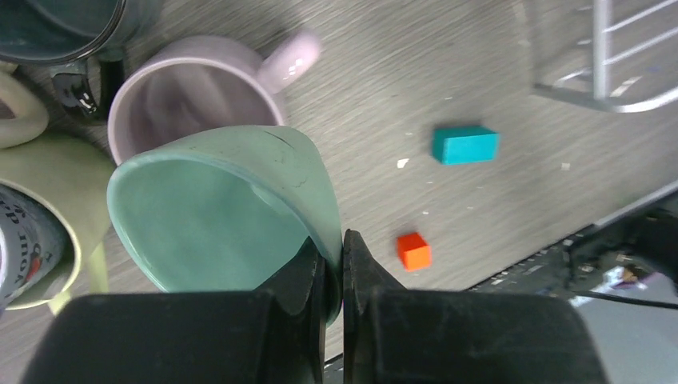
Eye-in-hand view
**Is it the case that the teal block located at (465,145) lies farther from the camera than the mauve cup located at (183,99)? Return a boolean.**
True

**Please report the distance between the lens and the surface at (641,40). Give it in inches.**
About 12.3 inches

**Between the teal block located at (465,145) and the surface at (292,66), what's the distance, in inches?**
About 6.8 inches

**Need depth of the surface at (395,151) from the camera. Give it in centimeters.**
About 30.9 centimeters

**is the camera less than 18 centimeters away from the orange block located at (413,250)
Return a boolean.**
False

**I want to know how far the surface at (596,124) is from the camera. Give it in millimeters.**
About 345 millimeters

